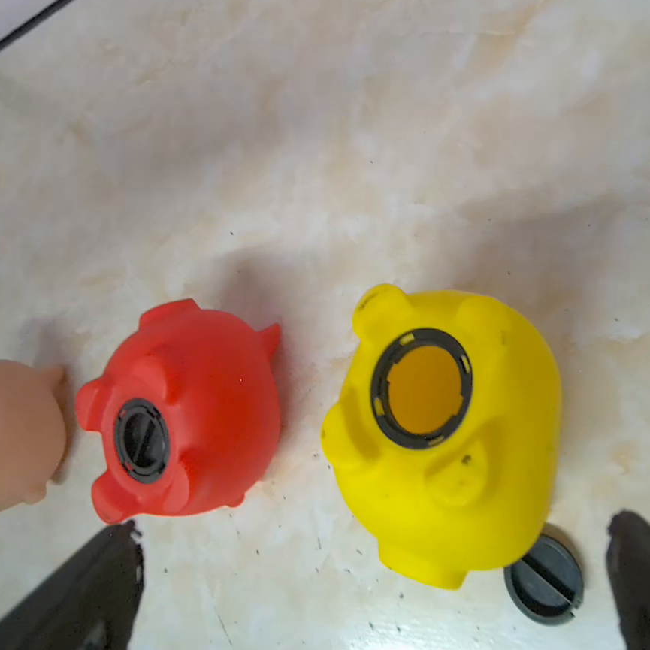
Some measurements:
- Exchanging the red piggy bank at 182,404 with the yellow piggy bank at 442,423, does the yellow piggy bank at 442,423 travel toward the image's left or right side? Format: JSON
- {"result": "left"}
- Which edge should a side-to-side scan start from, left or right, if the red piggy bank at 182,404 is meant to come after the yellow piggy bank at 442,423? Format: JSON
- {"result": "right"}
